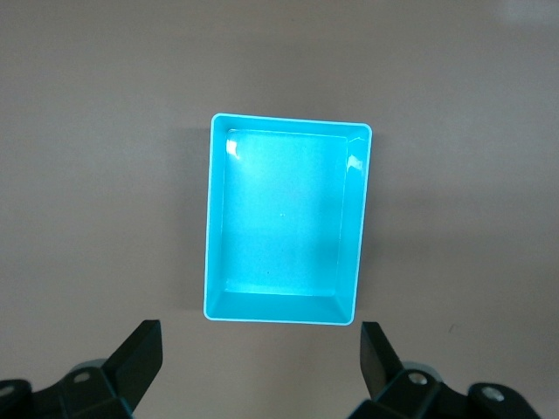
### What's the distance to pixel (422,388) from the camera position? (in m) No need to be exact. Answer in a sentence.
Along the camera's viewing axis, pixel (422,388) is 0.10 m out.

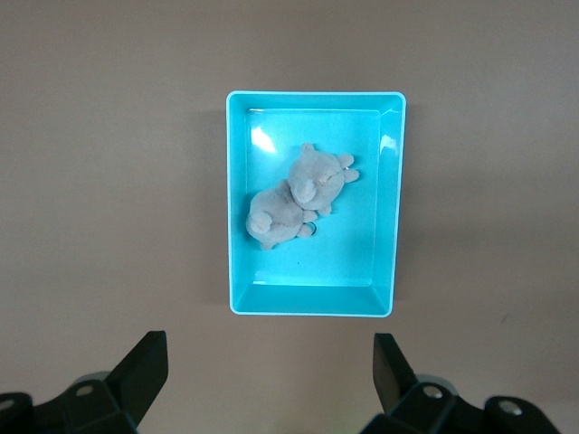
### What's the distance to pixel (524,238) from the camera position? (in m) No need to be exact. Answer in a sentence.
Along the camera's viewing axis, pixel (524,238) is 0.60 m out.

